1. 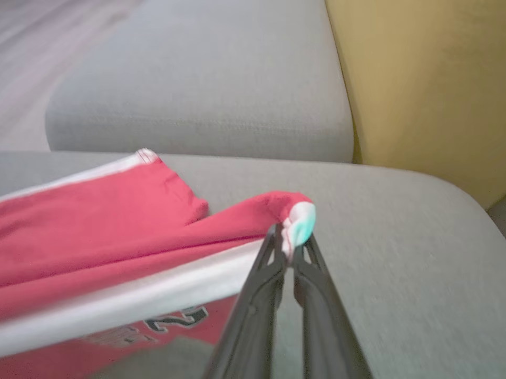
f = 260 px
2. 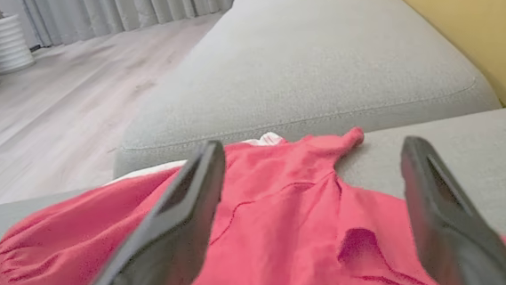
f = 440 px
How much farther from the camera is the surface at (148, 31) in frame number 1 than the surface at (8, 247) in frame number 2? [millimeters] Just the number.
319
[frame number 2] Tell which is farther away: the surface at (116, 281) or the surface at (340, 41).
surface at (340, 41)
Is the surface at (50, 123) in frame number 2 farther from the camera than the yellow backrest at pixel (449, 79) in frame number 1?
Yes.
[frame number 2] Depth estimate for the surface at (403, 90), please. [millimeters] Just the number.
558
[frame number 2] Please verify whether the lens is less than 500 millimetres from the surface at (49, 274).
Yes.
